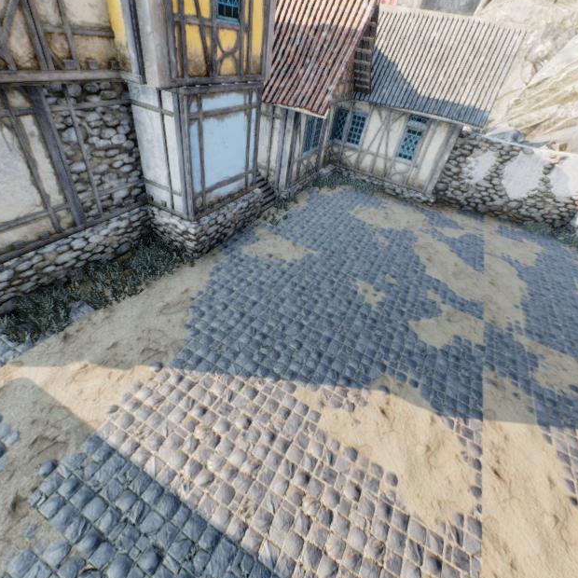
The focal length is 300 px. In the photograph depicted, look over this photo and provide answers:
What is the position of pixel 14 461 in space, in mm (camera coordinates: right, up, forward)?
(-3912, -2463, 4261)

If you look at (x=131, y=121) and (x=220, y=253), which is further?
(x=220, y=253)

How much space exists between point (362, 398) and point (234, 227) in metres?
6.19

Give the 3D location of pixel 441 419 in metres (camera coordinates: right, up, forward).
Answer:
(2.90, -2.49, 5.71)

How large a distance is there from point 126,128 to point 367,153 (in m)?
10.4

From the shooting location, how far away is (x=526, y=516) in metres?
4.69

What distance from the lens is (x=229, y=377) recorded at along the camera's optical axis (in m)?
5.74

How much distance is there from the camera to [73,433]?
464 cm

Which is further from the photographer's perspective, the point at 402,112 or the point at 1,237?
the point at 402,112

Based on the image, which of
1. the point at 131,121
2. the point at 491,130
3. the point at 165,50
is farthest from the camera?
the point at 491,130

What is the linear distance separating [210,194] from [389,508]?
7.73m

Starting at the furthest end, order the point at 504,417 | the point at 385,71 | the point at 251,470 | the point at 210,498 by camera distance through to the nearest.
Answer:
the point at 385,71, the point at 504,417, the point at 251,470, the point at 210,498

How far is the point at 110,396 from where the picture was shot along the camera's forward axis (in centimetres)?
514

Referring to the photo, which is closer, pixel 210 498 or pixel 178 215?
pixel 210 498

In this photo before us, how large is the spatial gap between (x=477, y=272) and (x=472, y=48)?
8.78 metres

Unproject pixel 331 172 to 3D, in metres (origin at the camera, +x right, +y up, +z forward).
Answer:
(2.02, 5.54, 14.20)

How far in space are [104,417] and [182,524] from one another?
2.09m

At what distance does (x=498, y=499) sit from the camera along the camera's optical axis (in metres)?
4.81

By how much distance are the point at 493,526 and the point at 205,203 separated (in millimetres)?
8613

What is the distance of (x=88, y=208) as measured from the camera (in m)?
6.83

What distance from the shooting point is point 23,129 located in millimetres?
5215

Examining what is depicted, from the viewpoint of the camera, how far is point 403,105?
1180 cm

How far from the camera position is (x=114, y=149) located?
680 centimetres
